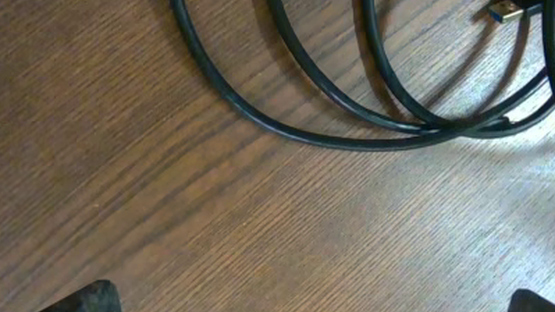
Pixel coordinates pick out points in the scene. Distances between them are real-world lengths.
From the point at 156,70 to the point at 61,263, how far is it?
84mm

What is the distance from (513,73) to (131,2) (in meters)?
0.189

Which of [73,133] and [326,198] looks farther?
[326,198]

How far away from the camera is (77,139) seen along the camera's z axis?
18.1 cm

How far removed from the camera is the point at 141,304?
0.637 ft

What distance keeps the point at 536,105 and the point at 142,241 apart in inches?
8.31

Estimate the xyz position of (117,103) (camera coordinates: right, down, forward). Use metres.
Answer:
(-0.062, -0.021, 0.183)

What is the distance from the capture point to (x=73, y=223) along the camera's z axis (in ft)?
0.604

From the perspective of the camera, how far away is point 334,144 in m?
0.203

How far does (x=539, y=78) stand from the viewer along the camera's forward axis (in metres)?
0.225

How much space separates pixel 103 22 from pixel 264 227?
4.16 inches

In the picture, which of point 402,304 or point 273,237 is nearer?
point 273,237

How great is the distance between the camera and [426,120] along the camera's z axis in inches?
8.40

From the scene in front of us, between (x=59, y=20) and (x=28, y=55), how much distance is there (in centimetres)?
1.7

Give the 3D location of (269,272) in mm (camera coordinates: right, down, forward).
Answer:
(-3, 52, 207)

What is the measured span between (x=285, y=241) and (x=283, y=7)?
103mm

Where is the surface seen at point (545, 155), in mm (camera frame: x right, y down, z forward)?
(151, 0, 240)

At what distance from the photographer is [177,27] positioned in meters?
0.185

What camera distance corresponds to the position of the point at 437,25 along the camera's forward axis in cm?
21.4

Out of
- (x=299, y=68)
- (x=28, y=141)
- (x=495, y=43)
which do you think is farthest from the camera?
(x=495, y=43)

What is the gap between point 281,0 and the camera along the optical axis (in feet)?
0.626

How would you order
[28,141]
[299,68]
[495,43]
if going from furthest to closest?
1. [495,43]
2. [299,68]
3. [28,141]

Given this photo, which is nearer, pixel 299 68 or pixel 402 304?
pixel 299 68
